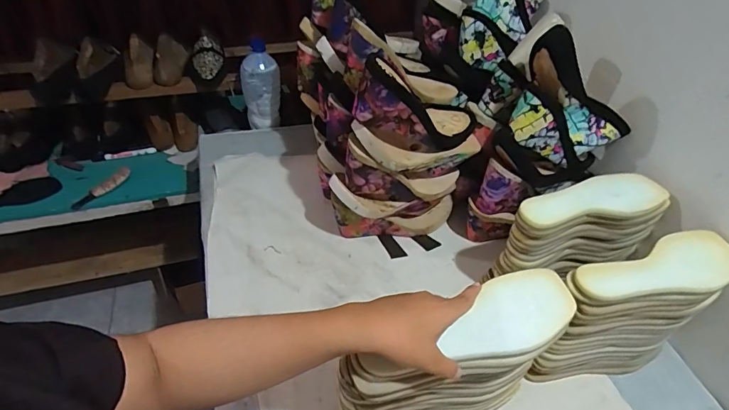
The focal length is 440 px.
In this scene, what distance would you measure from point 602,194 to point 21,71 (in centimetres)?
117.0

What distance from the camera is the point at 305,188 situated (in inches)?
34.55

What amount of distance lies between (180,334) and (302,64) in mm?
579

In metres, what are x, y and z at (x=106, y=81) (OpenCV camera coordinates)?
(-0.555, -0.265, 0.938)

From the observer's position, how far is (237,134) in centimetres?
97.3

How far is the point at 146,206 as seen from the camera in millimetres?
1025

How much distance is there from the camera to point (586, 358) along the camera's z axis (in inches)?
24.14

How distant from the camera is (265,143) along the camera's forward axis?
3.136 ft

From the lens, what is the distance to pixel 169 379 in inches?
14.20

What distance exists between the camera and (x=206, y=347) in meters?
0.369

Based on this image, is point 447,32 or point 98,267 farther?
point 98,267

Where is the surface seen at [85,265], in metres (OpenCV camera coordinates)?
(-0.826, 0.180, 1.294)

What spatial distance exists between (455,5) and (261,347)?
2.237 feet

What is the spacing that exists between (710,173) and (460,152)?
1.105ft

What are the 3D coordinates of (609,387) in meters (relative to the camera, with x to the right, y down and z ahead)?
(0.349, 0.260, 0.620)

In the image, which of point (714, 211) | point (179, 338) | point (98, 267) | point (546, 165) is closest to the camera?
point (179, 338)

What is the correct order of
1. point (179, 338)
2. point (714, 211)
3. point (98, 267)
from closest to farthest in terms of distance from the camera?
point (179, 338) → point (714, 211) → point (98, 267)

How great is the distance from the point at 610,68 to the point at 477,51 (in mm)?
217

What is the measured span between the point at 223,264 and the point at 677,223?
2.321 ft

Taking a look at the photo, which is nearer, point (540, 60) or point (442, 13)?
point (540, 60)

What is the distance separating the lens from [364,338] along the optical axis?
0.372 metres

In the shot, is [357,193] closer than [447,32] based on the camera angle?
Yes

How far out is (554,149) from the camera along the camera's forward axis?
0.695m
